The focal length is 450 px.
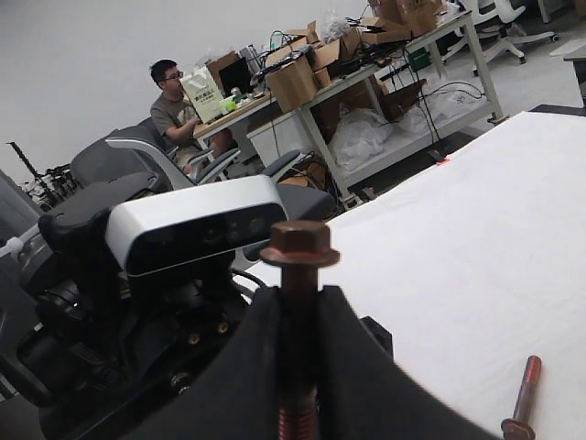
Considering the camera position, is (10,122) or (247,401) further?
(10,122)

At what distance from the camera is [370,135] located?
2464 millimetres

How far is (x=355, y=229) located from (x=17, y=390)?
43.9cm

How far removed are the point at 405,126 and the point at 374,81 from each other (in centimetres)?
40.7

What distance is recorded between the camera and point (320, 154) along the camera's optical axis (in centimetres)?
243.8

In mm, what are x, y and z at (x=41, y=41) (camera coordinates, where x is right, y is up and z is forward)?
(-1960, 1204, 3453)

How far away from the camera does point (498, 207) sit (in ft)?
1.753

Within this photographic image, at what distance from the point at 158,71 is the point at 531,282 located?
10.757ft

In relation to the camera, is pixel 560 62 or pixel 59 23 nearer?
pixel 560 62

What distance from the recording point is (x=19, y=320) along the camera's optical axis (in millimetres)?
395

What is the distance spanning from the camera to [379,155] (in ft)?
7.872

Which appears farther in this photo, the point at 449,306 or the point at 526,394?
the point at 449,306

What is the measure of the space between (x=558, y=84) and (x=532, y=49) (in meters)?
0.956

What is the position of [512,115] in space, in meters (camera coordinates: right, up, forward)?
(1.160, 0.457, 2.446)

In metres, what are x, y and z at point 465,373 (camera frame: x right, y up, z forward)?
(0.132, -0.137, 0.357)

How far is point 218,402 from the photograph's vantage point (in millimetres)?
70

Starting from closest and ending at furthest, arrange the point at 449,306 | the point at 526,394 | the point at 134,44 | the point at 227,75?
the point at 526,394
the point at 449,306
the point at 227,75
the point at 134,44

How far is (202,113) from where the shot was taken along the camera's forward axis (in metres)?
2.927

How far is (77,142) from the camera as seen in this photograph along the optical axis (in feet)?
12.100

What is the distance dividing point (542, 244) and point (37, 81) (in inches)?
155.41

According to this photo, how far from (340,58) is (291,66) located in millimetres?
313

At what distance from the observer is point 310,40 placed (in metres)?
2.614

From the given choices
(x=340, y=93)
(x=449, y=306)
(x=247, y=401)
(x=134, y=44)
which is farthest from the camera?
(x=134, y=44)
